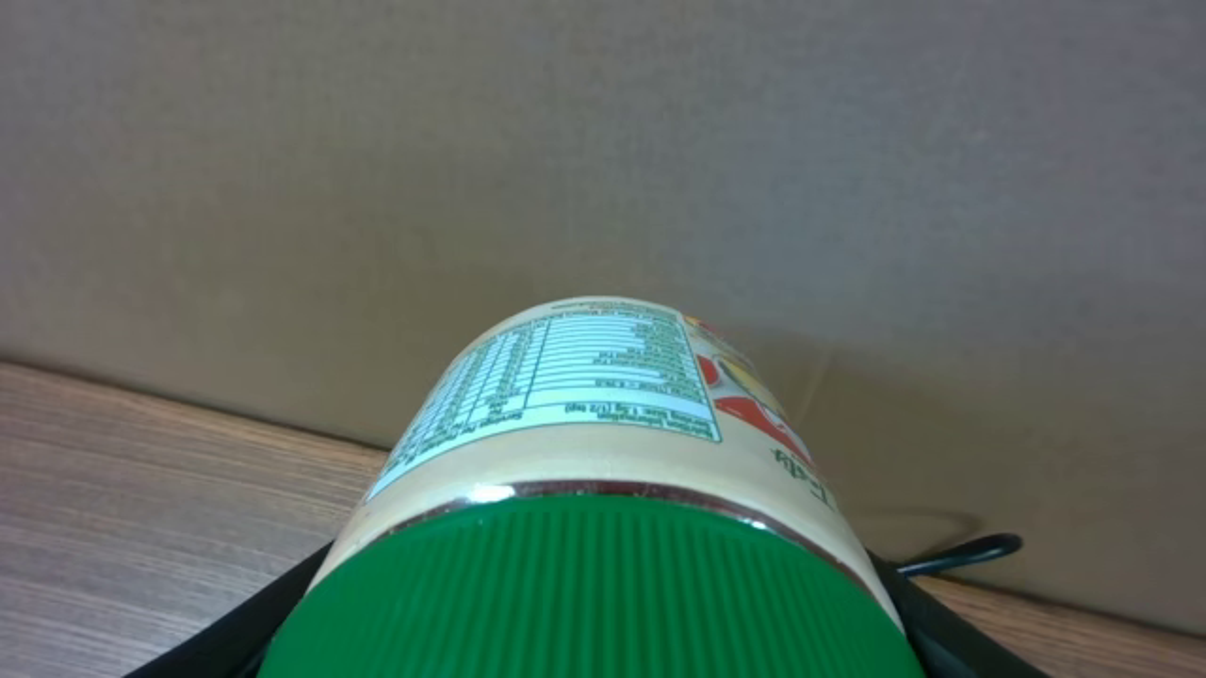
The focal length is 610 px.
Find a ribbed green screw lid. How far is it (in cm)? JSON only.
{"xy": [575, 584], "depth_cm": 5.3}
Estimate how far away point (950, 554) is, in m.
0.246
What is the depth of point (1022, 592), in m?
0.270
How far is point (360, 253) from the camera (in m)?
0.219
